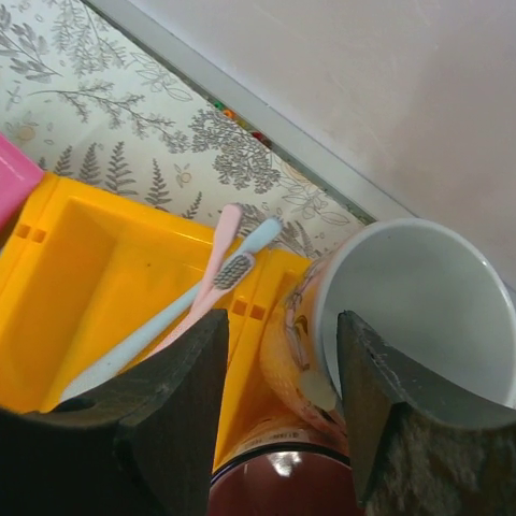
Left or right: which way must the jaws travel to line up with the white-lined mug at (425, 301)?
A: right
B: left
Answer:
A: right
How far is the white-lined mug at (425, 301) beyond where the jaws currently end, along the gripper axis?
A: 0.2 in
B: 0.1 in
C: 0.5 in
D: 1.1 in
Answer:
D: 1.1 in
